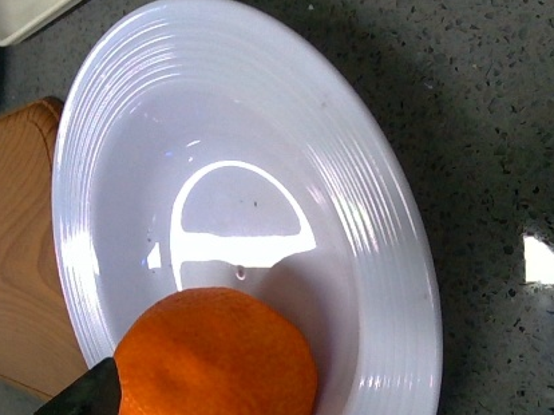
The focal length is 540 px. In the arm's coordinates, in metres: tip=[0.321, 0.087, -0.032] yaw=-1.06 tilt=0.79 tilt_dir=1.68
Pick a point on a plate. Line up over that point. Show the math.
Plate: at (222, 159)
Going straight down, the gripper lands at: (505, 277)
Gap right in the image ≈ -0.116 m
Gap up in the image ≈ 0.028 m
Image right, in the arm's axes = (cos(yaw), sin(yaw)) = (cos(-1.06), sin(-1.06)) = (0.489, -0.872)
Image up, in the arm's axes = (-sin(yaw), cos(yaw)) = (0.872, 0.489)
Move = gap right × image right + gap up × image up = -0.116 × (0.489, -0.872) + 0.028 × (0.872, 0.489) = (-0.032, 0.115) m
New position = tip + move = (0.321, 0.087) + (-0.032, 0.115) = (0.289, 0.202) m
Distance to move = √((-0.032)² + 0.115²) = 0.119 m
Lined up before moving (within 0.02 m)? 0.119 ≥ 0.02, so no
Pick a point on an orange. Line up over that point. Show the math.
Orange: at (217, 370)
Going straight down, the gripper lands at: (505, 277)
Gap right in the image ≈ -0.065 m
Gap up in the image ≈ -0.032 m
Image right, in the arm's axes = (cos(yaw), sin(yaw)) = (cos(-1.06), sin(-1.06)) = (0.489, -0.872)
Image up, in the arm's axes = (-sin(yaw), cos(yaw)) = (0.872, 0.489)
Move = gap right × image right + gap up × image up = -0.065 × (0.489, -0.872) + (-0.032) × (0.872, 0.489) = (-0.060, 0.041) m
New position = tip + move = (0.321, 0.087) + (-0.060, 0.041) = (0.261, 0.128) m
Distance to move = √((-0.060)² + 0.041²) = 0.073 m
Lined up before moving (within 0.02 m)? 0.073 ≥ 0.02, so no
